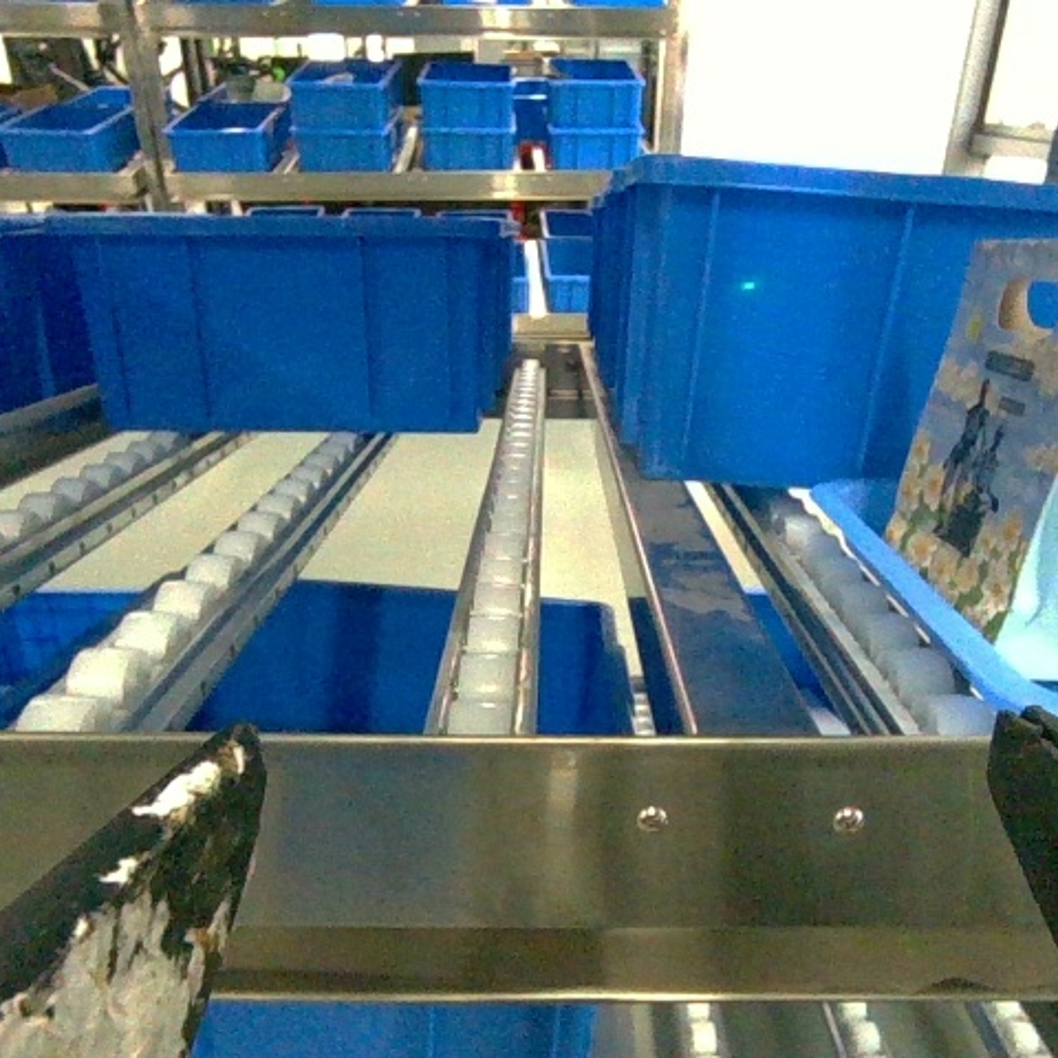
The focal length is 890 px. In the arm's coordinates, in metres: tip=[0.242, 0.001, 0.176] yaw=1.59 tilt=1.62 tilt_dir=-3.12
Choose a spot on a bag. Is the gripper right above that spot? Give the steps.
Bag: at (1030, 452)
Going straight down, the gripper lands: below the image
Error right in the image ≈ 0.165 m
Error up in the image ≈ 0.222 m
Image right, in the arm's axes = (cos(yaw), sin(yaw)) = (cos(1.59), sin(1.59)) = (-0.019, 1.000)
Image up, in the arm's axes = (-sin(yaw), cos(yaw)) = (-1.000, -0.019)
Move = error right · image right + error up · image up = 0.165 · (-0.019, 1.000) + 0.222 · (-1.000, -0.019) = (-0.225, 0.161) m
Target = tip + move = (0.242, 0.001) + (-0.225, 0.161) = (0.017, 0.162) m
Length of the move = √((-0.225)² + 0.161²) = 0.277 m
Lined up (within 0.02 m)? 0.277 ≥ 0.02, so no
